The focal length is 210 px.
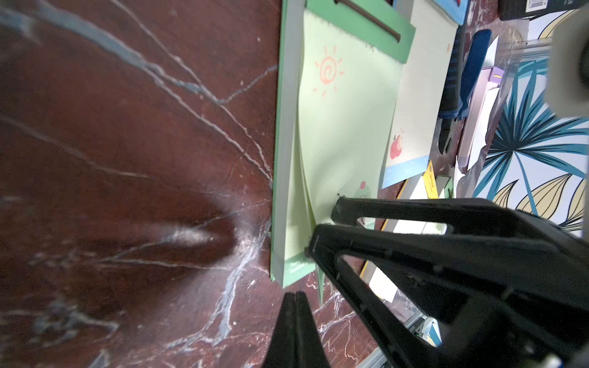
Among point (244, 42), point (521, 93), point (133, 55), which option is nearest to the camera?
point (133, 55)

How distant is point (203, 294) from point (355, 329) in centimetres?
21.7

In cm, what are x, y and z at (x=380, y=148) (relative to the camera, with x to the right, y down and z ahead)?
(6.1, -2.3, 14.5)

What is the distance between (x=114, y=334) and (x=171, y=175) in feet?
0.200

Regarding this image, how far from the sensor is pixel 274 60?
94mm

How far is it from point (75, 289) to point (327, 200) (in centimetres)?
11.0

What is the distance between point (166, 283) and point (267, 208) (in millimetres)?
54

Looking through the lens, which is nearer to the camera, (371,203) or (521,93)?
(371,203)

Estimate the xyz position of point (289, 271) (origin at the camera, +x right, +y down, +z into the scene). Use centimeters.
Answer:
(-0.3, 4.8, 12.1)

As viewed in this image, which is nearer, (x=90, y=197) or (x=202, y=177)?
(x=90, y=197)

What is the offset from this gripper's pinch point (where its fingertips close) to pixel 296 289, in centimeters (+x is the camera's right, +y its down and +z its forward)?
(0.2, 2.1, 5.3)

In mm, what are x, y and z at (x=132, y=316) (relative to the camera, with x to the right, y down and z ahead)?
(-63, 49, 81)

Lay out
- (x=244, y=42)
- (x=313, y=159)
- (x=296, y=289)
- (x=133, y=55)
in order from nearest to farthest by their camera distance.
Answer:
(x=133, y=55)
(x=244, y=42)
(x=313, y=159)
(x=296, y=289)

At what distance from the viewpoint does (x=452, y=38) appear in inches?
6.93

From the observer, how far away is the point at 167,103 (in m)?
0.072

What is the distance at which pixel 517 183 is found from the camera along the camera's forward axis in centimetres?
58.4

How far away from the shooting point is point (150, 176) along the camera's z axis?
74 mm

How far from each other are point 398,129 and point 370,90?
5.2 centimetres

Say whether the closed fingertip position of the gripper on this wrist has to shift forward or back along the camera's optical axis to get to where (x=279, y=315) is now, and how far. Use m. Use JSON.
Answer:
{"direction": "back", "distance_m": 0.017}

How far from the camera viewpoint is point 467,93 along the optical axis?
0.813 feet

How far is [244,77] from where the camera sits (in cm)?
8.7

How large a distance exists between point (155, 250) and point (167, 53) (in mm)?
67

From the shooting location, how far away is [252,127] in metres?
0.095

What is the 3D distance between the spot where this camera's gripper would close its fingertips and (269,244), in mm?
33

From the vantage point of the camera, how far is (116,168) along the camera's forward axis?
0.067 meters

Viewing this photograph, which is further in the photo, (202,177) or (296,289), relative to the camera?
(296,289)

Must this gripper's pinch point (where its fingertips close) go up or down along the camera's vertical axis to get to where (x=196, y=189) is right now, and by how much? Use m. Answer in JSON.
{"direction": "up", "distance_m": 0.048}
